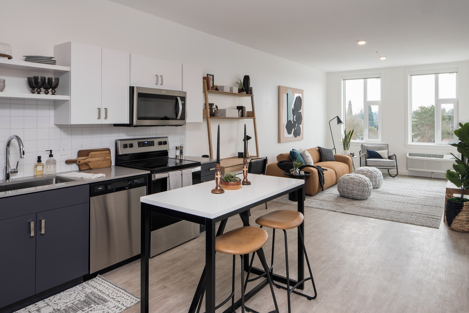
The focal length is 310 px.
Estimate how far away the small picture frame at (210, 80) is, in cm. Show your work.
Endpoints: (206, 73), (212, 89)
Actual span ≈ 24.1 cm
Span in the image = √((212 - 206)² + (89 - 73)²) = 17 px
Distance = focal length · actual span / span in the image = 310 · 24.1 / 17 = 439.5 cm
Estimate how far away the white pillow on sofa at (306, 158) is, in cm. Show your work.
Endpoints: (301, 148), (309, 164)
Actual span ≈ 35.3 cm
Span in the image = √((309 - 301)² + (164 - 148)²) = 18 px
Distance = focal length · actual span / span in the image = 310 · 35.3 / 18 = 607.9 cm
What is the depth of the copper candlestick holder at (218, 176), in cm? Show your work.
Endpoints: (217, 163), (217, 193)
Actual span ≈ 20.9 cm
Span in the image = 193 - 163 = 30 px
Distance = focal length · actual span / span in the image = 310 · 20.9 / 30 = 216.0 cm
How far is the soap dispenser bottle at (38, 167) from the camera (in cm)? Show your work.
Endpoints: (39, 155), (39, 176)
Actual span ≈ 18.6 cm
Span in the image = 176 - 155 = 21 px
Distance = focal length · actual span / span in the image = 310 · 18.6 / 21 = 274.6 cm
